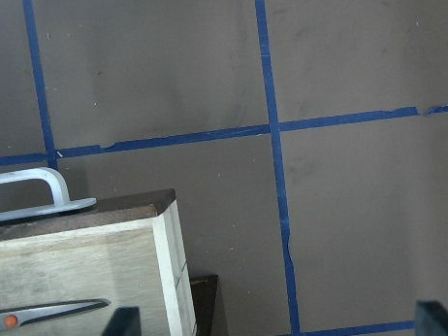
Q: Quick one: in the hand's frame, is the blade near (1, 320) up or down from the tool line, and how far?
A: Down by 10.3 cm.
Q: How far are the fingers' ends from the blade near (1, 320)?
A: Approx. 30.5 cm.
